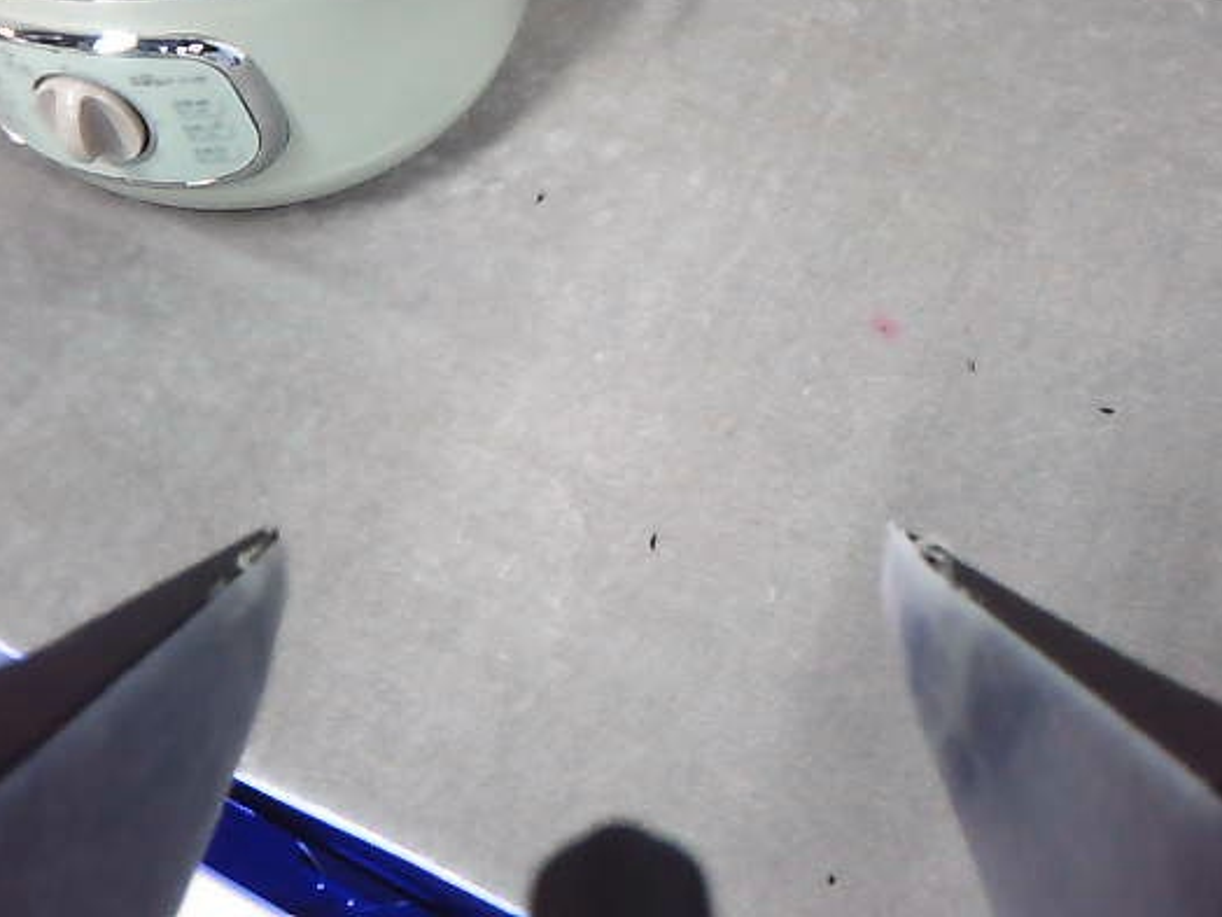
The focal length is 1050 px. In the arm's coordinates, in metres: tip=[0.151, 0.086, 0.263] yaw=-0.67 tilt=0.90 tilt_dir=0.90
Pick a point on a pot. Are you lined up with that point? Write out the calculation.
Pot: at (288, 78)
Going straight down, the gripper lands at: (599, 839)
Error right in the image: about -0.114 m
Error up in the image: about 0.234 m
Image right, in the arm's axes = (cos(yaw), sin(yaw)) = (cos(-0.67), sin(-0.67)) = (0.784, -0.621)
Image up, in the arm's axes = (-sin(yaw), cos(yaw)) = (0.621, 0.784)
Move = error right * image right + error up * image up = -0.114 * (0.784, -0.621) + 0.234 * (0.621, 0.784) = (0.056, 0.254) m
Target = tip + move = (0.151, 0.086) + (0.056, 0.254) = (0.207, 0.340) m
Distance to move = sqrt(0.056^2 + 0.254^2) = 0.260 m
Lined up (within 0.02 m)? 0.260 >= 0.02, so no
